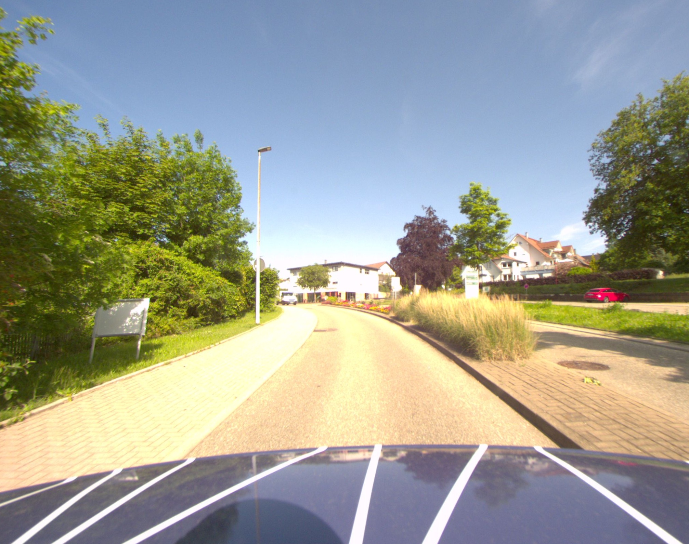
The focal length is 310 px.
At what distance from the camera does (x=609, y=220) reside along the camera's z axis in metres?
29.7

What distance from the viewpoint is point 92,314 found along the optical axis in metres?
5.77

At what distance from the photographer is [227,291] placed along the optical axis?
14887 millimetres

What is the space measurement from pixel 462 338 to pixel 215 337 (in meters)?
7.48

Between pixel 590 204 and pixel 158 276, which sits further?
pixel 590 204

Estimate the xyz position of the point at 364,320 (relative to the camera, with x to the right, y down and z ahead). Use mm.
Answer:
(1223, 2723, 17290)

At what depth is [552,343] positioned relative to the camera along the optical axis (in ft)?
26.9

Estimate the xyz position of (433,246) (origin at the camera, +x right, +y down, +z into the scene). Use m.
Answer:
(16.79, -4.60, 55.92)

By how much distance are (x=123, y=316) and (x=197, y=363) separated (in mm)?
1782

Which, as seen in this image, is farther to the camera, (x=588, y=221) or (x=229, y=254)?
(x=588, y=221)

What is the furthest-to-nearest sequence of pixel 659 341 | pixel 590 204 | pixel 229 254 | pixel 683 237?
pixel 590 204
pixel 683 237
pixel 229 254
pixel 659 341

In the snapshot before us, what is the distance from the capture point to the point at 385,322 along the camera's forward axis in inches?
605

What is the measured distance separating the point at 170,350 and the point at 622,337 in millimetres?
12488

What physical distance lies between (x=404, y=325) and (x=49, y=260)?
10566mm

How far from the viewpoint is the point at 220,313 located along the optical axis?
516 inches

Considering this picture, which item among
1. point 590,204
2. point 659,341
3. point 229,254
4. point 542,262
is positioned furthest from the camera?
point 542,262

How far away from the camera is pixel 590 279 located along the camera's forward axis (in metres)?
43.9

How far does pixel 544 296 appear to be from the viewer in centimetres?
3803

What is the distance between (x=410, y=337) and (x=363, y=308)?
15.2 metres

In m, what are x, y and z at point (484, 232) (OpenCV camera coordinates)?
(12.01, -3.32, 25.28)

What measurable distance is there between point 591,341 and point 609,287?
3430 centimetres

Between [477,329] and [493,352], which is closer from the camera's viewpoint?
[493,352]

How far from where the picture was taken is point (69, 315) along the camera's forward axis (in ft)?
19.5
